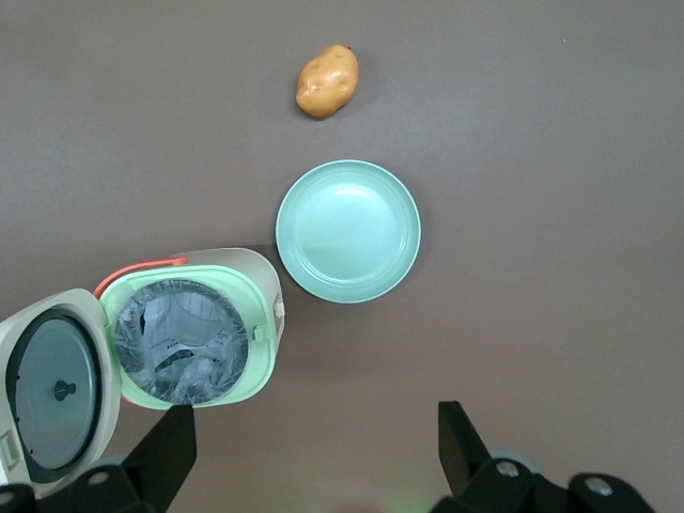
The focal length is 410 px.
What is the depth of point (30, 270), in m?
0.597
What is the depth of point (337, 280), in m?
0.602
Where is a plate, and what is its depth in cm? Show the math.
Location: (347, 227)
Edges: (276, 231), (420, 231)
Span in the image = 420 - 276 = 144 px
Physical span ~ 20.2 cm
Distance = focal length * physical span / span in the image = 410 * 20.2 / 144 = 57.5 cm
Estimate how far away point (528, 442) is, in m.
0.671
